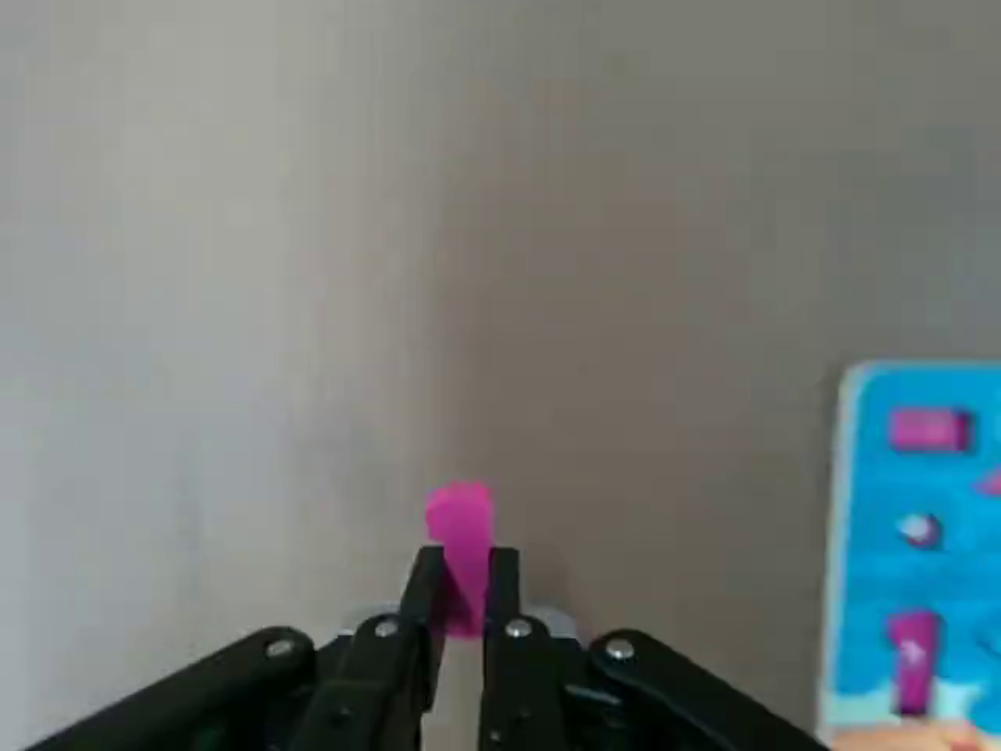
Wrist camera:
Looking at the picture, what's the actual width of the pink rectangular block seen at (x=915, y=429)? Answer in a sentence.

The true width of the pink rectangular block seen at (x=915, y=429) is 0.013 metres.

